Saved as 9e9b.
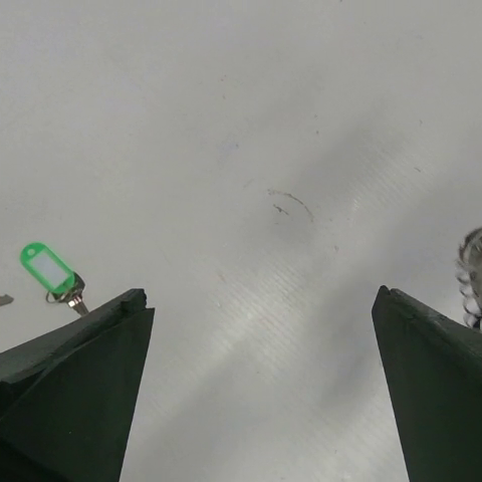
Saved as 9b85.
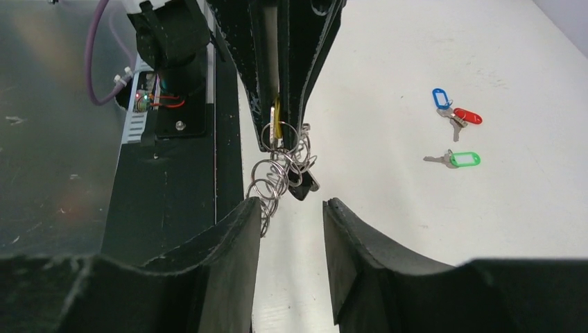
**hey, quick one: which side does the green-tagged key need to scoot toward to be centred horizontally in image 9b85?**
Left.

